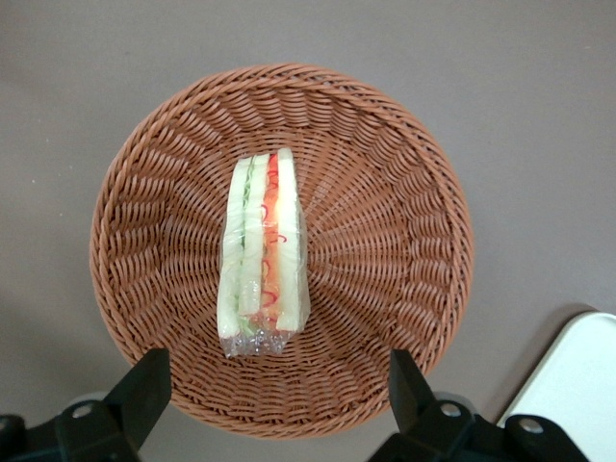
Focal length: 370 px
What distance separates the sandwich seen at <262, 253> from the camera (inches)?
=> 9.2 in
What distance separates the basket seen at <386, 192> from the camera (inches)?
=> 12.6 in
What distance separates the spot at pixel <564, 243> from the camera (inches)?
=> 13.4 in
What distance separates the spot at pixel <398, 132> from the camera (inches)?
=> 10.7 in
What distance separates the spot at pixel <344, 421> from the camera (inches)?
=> 11.8 in
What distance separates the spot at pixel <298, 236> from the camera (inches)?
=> 9.8 in
